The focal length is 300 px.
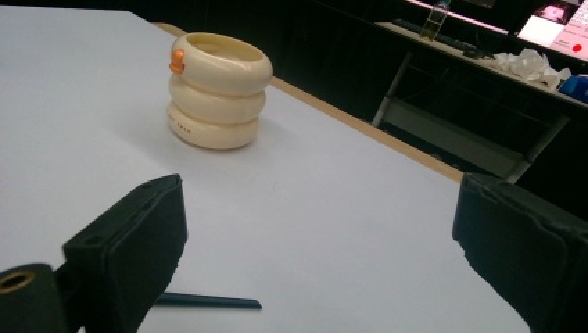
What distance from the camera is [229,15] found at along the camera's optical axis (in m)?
1.61

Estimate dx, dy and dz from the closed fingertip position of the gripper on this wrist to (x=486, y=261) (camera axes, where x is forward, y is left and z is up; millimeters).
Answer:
(-35, -41, -18)

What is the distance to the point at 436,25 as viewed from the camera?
1231 mm

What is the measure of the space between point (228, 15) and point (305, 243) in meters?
1.66

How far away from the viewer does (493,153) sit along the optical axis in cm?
159.8

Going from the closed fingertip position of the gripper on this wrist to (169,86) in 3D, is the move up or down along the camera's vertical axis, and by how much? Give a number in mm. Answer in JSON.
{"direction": "up", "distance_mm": 87}

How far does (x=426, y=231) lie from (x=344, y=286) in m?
0.14

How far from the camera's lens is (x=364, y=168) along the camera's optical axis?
38.9 centimetres

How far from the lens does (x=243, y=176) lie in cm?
30.5

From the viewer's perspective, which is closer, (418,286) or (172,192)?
(172,192)

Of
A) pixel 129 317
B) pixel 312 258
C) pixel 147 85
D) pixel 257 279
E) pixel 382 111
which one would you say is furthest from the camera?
pixel 382 111

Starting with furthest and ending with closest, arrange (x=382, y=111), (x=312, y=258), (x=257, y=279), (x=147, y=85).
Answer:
(x=382, y=111) > (x=147, y=85) > (x=312, y=258) > (x=257, y=279)

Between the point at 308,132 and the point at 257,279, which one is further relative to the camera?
the point at 308,132

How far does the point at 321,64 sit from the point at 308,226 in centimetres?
185.2

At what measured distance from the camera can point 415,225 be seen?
12.65 inches

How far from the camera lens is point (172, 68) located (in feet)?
0.92

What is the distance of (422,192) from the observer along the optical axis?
0.39m

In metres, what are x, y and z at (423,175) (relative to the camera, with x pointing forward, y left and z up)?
(0.425, -0.184, -0.013)

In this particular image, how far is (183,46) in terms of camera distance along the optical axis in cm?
28.0

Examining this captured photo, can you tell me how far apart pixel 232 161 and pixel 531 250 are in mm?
283

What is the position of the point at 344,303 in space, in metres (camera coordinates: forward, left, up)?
(0.221, -0.038, -0.100)

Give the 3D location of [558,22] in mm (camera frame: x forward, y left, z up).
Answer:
(1292, -1140, 617)

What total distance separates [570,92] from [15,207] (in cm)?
155.1

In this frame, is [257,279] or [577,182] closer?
[257,279]

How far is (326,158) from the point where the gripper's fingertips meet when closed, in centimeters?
27.4

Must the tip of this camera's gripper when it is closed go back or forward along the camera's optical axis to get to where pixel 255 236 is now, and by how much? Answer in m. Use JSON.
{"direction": "forward", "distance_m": 0.136}

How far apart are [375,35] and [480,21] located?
0.67m
